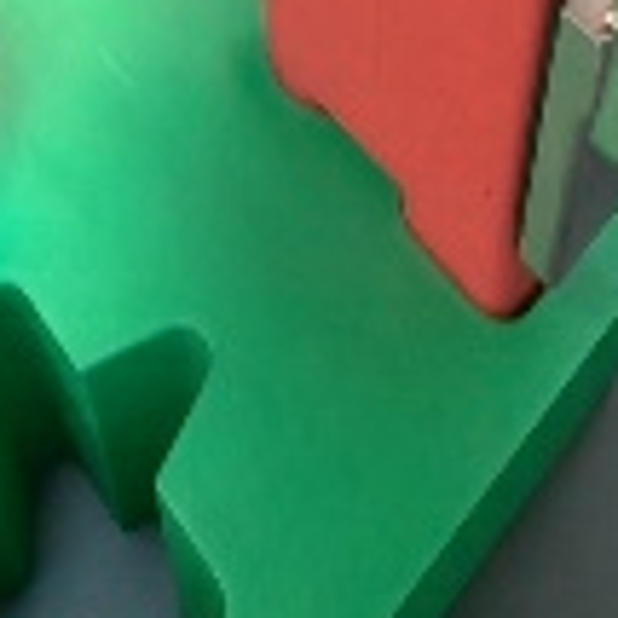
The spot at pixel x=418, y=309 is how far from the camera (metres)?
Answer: The camera is separated from the spot at pixel x=418, y=309 by 0.144 metres.
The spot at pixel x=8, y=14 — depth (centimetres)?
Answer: Measured from the camera, the spot at pixel x=8, y=14 is 16.3 centimetres away.
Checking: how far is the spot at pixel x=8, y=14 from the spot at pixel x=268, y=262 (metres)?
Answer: The estimated distance from the spot at pixel x=268, y=262 to the spot at pixel x=8, y=14 is 0.061 metres.
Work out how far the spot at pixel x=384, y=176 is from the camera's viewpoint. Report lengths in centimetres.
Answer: The spot at pixel x=384, y=176 has a depth from the camera of 15.4 centimetres.
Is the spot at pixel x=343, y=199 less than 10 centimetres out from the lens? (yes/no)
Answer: No
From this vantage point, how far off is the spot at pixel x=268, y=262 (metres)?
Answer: The spot at pixel x=268, y=262 sits 0.146 metres from the camera.
